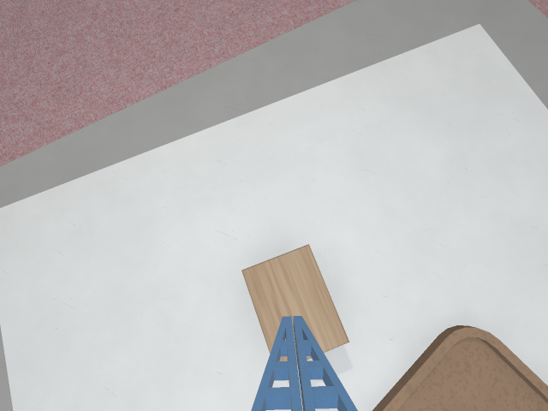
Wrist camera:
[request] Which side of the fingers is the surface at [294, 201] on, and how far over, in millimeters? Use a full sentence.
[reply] The TCP must translate sideways to align with the surface at [294, 201], by 14 millimetres right.
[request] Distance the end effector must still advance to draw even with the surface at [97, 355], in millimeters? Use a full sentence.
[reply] The fingertips would draw even with the surface at [97, 355] after a forward move of 84 millimetres.
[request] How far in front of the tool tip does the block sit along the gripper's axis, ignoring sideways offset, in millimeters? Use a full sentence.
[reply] The gripper's remaining advance to be level with the block is 56 millimetres.
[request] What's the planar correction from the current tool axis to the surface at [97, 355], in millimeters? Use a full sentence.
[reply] For the TCP to aim directly at the surface at [97, 355], the required in-plane correction is 157 millimetres left and 97 millimetres down.
